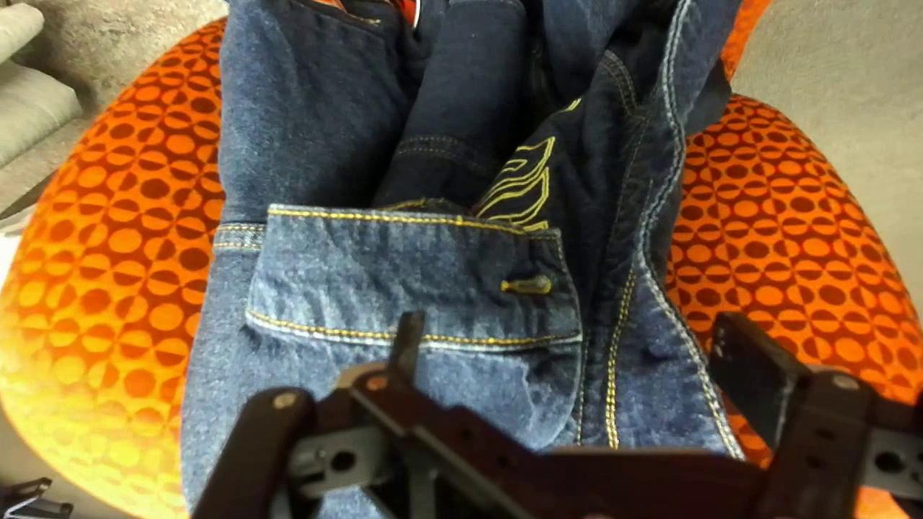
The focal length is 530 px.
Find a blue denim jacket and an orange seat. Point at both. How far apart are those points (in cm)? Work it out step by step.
Blue denim jacket: at (523, 258), depth ≈ 18.7 cm
Orange seat: at (780, 256), depth ≈ 29.2 cm
Offset across the image ≈ 15.4 cm
Depth offset = 29.2 − 18.7 = 10.5 cm
Straight-line distance = √(offset across the image² + depth offset²) = √(15.4² + 10.5²) = 18.6 cm
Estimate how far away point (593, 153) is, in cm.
25.3
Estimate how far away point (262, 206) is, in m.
0.23
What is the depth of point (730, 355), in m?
0.15
